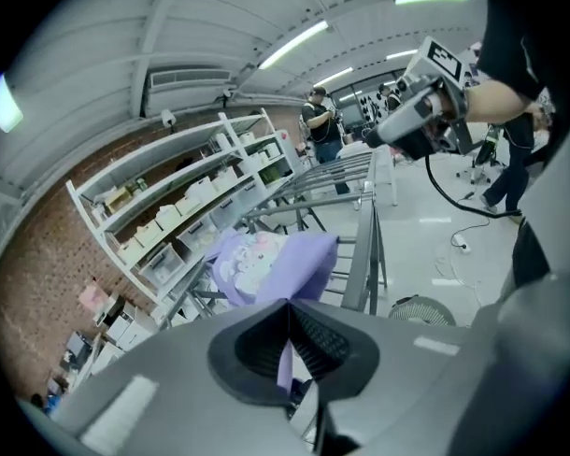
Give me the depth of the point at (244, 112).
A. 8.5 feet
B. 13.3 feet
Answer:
A. 8.5 feet
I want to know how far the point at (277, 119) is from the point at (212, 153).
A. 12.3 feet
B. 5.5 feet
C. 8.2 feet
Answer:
C. 8.2 feet
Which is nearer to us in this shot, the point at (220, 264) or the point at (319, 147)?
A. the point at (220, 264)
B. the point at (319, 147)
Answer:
A. the point at (220, 264)
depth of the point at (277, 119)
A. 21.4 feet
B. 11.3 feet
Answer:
B. 11.3 feet
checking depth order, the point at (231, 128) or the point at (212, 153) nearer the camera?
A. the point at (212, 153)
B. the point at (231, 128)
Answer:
B. the point at (231, 128)
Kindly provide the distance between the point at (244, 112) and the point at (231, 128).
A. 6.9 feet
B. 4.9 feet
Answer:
B. 4.9 feet
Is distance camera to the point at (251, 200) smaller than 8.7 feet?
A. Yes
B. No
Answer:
A. Yes
